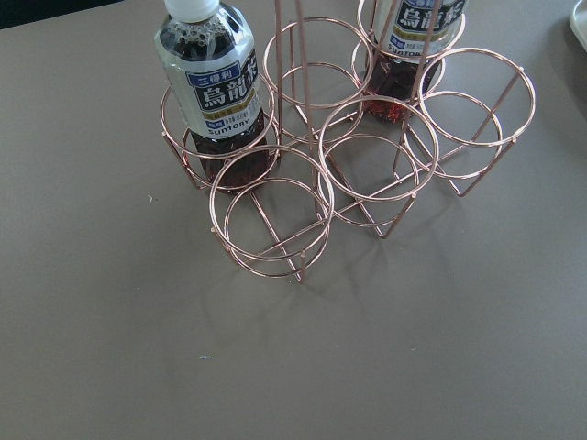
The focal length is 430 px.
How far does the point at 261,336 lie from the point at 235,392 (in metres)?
0.051

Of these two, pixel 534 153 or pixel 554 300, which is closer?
pixel 554 300

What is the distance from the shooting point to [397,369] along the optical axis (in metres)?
0.367

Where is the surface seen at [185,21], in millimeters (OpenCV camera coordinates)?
(-61, -114, 241)

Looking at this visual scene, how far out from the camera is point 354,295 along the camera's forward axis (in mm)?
388

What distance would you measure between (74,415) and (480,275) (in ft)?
1.235

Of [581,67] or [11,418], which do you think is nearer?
[11,418]

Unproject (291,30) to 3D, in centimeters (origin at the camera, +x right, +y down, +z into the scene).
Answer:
(-0.3, -21.3, 47.3)

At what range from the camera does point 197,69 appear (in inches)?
10.10

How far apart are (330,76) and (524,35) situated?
22.5cm

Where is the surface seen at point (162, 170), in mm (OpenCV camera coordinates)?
(-133, -52, 432)

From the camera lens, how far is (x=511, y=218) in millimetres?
408

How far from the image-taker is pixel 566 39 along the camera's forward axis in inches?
18.67

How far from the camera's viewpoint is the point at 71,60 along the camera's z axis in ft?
1.567

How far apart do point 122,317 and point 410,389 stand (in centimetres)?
26.1

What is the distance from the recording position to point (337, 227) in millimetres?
409

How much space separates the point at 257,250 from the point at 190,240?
0.214 ft

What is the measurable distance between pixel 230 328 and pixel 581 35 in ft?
1.585

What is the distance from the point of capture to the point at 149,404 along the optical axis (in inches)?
14.27

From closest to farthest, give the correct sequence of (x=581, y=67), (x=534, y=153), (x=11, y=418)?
(x=11, y=418) < (x=534, y=153) < (x=581, y=67)

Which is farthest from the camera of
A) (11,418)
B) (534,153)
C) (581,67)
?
(581,67)

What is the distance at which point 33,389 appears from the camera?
36.8cm

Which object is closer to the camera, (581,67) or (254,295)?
(254,295)
